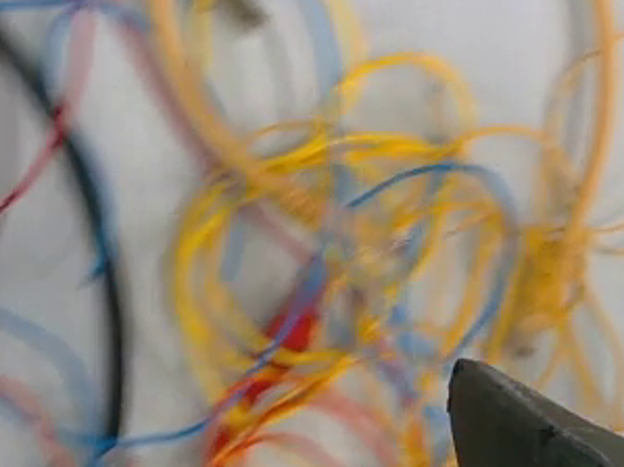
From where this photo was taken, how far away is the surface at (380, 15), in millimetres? It's roughly 278 millimetres from the lens.
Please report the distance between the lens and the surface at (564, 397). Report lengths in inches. It's about 11.8 inches away.
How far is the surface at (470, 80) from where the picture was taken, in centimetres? That's 28.9 centimetres.
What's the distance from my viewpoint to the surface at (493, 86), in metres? The depth is 0.292 metres.
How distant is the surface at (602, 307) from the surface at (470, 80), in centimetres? Estimated: 9.6 centimetres.
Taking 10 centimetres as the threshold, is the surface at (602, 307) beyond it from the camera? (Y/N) Y.
